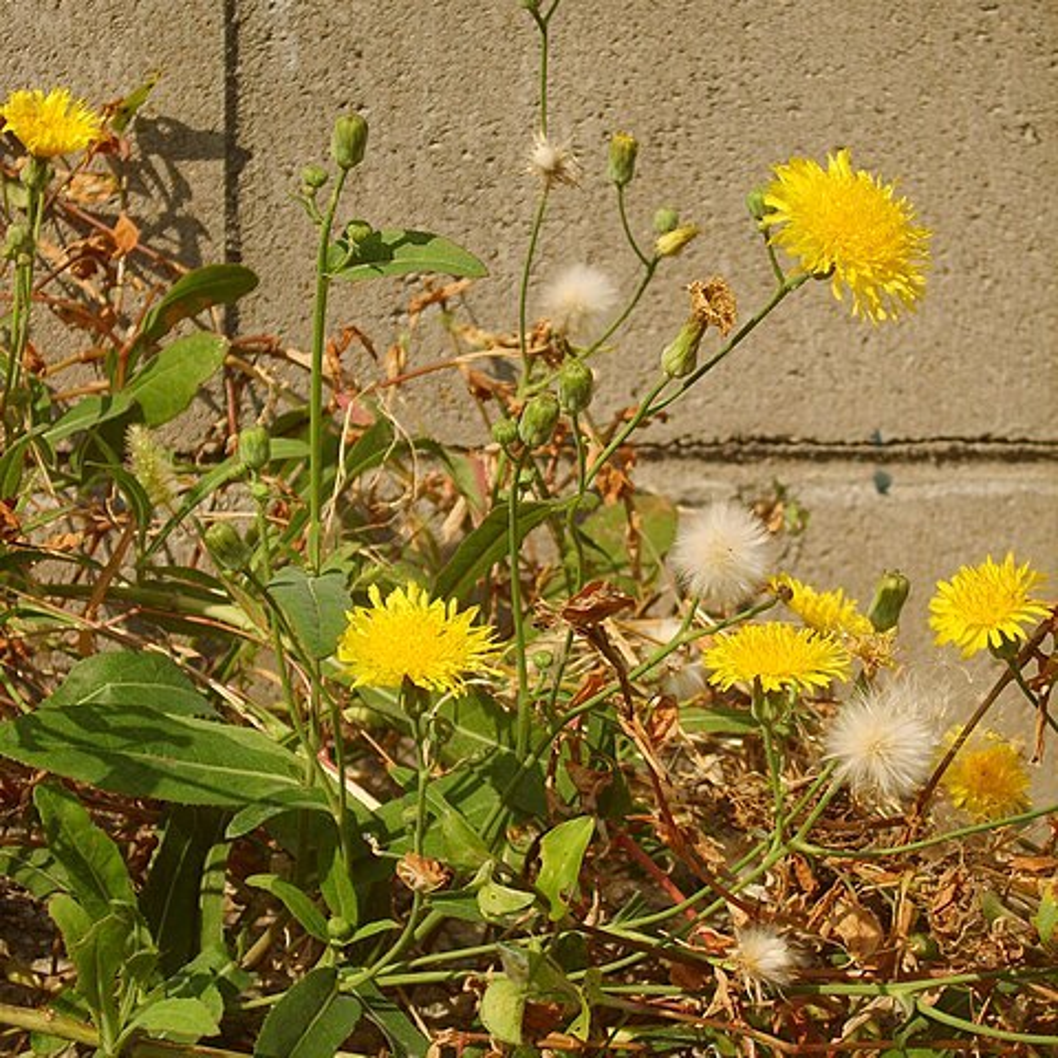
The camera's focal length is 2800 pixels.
At what distance from the camera does the dandelion seed puff at (884, 741) appear?

Around 69.8 cm.

What's the range from the camera to the green leaf at (131, 684)?

Around 72.4 cm.

Guess how far the yellow flower at (849, 232) is from the lens.

Around 69.7 cm.

Estimate the camera's range to the green stem at (318, 386).

Around 72.8 cm.

